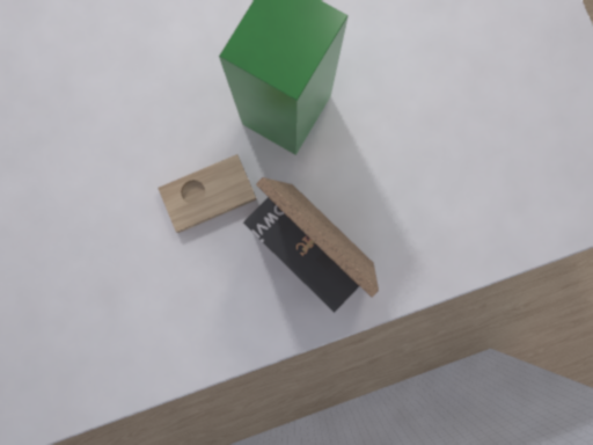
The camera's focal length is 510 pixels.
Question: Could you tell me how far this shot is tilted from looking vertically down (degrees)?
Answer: 6 degrees

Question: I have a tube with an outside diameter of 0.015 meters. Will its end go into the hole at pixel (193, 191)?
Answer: yes

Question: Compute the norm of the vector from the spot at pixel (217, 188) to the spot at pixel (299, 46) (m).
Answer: 0.221 meters

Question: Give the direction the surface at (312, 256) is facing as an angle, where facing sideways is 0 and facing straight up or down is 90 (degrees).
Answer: 90 degrees

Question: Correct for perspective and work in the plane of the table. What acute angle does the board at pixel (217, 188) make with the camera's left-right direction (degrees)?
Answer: 23 degrees

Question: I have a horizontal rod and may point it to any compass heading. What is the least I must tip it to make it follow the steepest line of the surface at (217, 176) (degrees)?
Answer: 0 degrees

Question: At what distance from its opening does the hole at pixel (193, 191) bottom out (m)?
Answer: 0.009 meters

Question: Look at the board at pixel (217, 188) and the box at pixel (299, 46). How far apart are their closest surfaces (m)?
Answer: 0.035 meters

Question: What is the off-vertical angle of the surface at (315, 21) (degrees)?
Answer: 90 degrees

